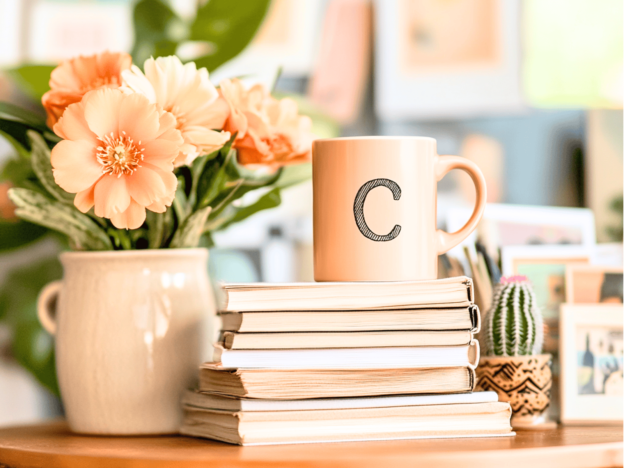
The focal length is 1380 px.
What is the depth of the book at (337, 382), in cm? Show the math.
Endpoints: (200, 380), (474, 383)
Physical size ≈ 17.6 cm
Size in the image = √((474 - 200)² + (383 - 380)²) = 274 px
Distance from the camera = focal length × physical size / size in the image = 1380 × 17.6 / 274 = 88.6 cm
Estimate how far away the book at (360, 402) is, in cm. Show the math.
Endpoints: (183, 400), (498, 400)
Physical size ≈ 20.1 cm
Size in the image = 498 - 183 = 315 px
Distance from the camera = focal length × physical size / size in the image = 1380 × 20.1 / 315 = 88.1 cm
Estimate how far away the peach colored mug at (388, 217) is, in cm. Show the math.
Endpoints: (312, 208), (484, 208)
Physical size ≈ 11.4 cm
Size in the image = 484 - 312 = 172 px
Distance from the camera = focal length × physical size / size in the image = 1380 × 11.4 / 172 = 91.5 cm
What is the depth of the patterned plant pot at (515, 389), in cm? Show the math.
Endpoints: (474, 389), (550, 389)
Physical size ≈ 5.2 cm
Size in the image = 550 - 474 = 76 px
Distance from the camera = focal length × physical size / size in the image = 1380 × 5.2 / 76 = 94.4 cm
